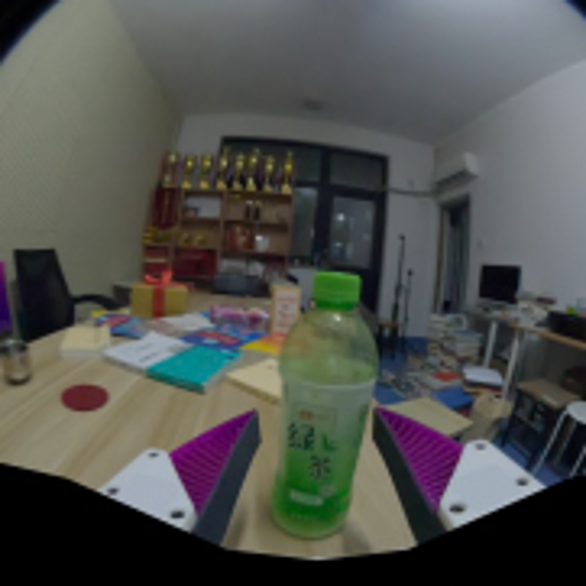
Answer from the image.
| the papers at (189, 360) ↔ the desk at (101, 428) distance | 26.2cm |
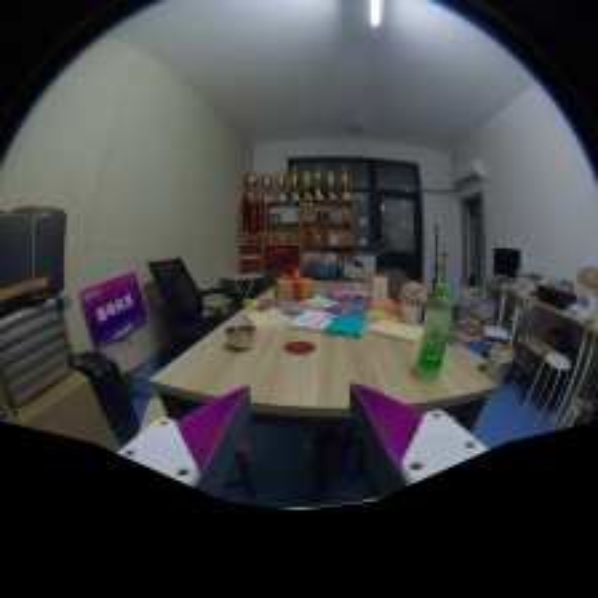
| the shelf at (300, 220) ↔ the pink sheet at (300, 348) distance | 313.3cm |
